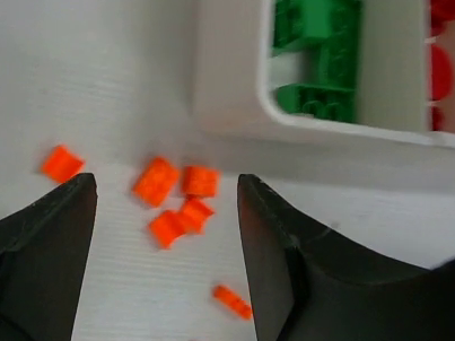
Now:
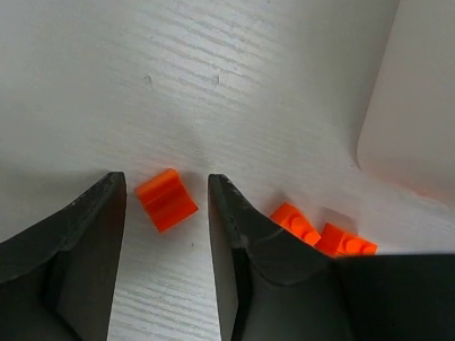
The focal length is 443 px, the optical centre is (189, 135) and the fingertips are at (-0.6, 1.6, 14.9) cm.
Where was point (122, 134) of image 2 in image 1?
[31, 130]
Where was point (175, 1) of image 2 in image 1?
[55, 39]
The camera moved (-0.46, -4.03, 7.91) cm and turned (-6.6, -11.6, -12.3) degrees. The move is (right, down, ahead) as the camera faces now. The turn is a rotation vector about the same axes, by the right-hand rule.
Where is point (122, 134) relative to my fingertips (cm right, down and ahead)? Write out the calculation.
In image 1: (31, 130)
Lens distortion: small
With the camera's turn undone = (31, 130) rotated by (6.6, 11.6, 12.3) degrees = (135, 57)
Shift in y = 57 - 134 = -77 px
Pixels from centre = 57 - 135 = -78 px
Depth = (focal length × move down - pixels from centre × move ahead) / shift = (443 × (-4.03) - (-78) × 7.91) / (-77) = (-1785.29 - (-616.98)) / (-77) = -1168.31 / (-77) = 15.2 cm
Right of the camera = (x - centre x) × depth / focal length = (122 - 189) × 15.2 / 443 = -2.3 cm
Down from the camera = (y - centre y) × depth / focal length = (134 - 135) × 15.2 / 443 = 0.0 cm
From the fingertips = (right, down, depth) - fingertips = (-2.3, 0.0, 15.2) - (-0.6, 1.6, 14.9) = (-1.7, -1.6, 0.3) cm
Between the fingers? maybe
